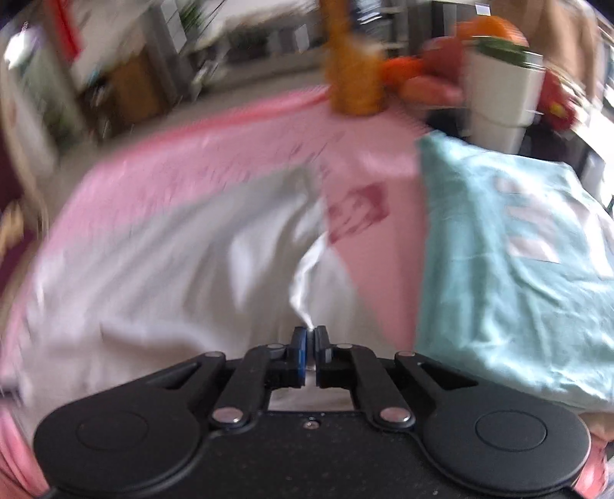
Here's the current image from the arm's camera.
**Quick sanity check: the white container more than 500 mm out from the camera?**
No

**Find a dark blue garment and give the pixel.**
Not in frame

